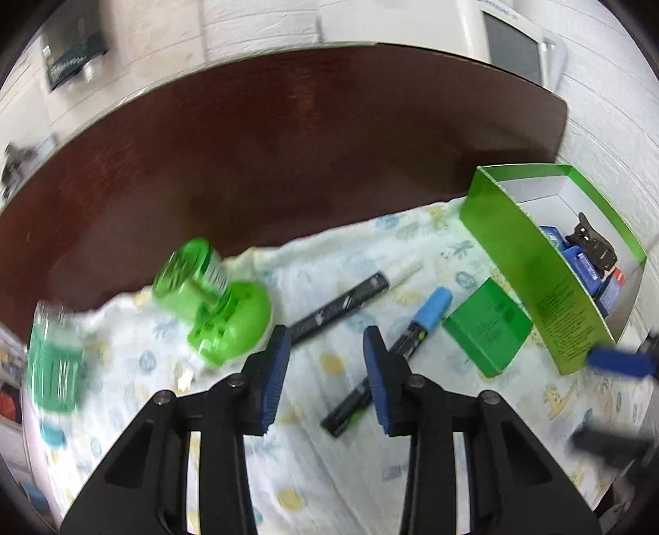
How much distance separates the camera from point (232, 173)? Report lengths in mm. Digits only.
142
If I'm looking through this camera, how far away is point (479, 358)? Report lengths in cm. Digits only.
15.0
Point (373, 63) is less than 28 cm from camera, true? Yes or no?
Yes
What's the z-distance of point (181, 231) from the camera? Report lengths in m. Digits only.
0.155
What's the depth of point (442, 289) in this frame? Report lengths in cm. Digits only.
18.3
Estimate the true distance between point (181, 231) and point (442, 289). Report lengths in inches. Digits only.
7.9
